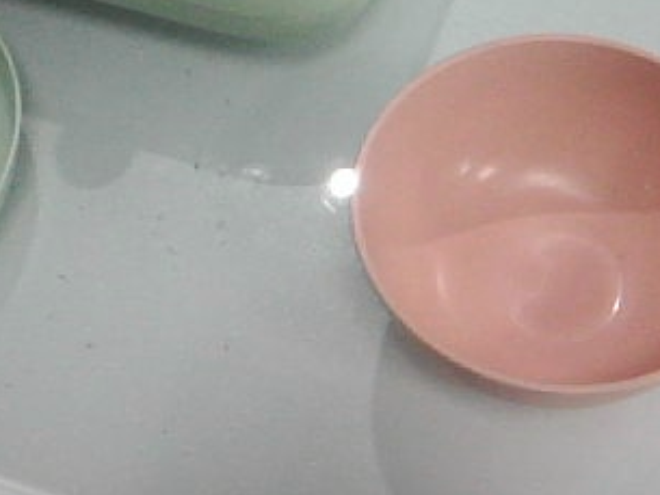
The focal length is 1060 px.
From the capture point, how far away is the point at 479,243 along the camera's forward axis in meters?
0.385

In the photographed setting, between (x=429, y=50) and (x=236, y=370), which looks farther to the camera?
(x=429, y=50)

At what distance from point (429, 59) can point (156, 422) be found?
18.7 cm

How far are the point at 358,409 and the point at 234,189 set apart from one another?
103 millimetres

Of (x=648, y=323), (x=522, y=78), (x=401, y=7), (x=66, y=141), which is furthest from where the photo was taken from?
(x=401, y=7)

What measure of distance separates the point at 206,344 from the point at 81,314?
0.156ft

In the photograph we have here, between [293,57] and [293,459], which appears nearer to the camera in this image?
[293,459]

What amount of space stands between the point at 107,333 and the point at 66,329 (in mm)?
15

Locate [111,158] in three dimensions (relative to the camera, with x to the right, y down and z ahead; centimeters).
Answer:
(-8.5, -3.4, 42.5)

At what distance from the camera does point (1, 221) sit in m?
0.413

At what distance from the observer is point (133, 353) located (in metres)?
0.382

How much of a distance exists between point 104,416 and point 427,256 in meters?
0.124

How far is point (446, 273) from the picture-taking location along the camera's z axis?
37.5cm

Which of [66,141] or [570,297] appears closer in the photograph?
[570,297]

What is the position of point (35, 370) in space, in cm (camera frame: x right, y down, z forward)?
(-10.3, 4.4, 38.1)

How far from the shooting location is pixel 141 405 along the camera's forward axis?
14.64 inches

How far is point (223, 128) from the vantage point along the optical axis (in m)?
0.430

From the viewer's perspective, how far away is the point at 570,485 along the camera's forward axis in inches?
13.69

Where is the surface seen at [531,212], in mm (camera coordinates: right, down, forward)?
(74, -13, 391)

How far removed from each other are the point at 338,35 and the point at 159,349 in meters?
0.156

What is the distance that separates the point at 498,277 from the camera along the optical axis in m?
0.380

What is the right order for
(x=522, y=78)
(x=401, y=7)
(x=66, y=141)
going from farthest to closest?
(x=401, y=7) > (x=66, y=141) > (x=522, y=78)

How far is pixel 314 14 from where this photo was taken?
15.76 inches
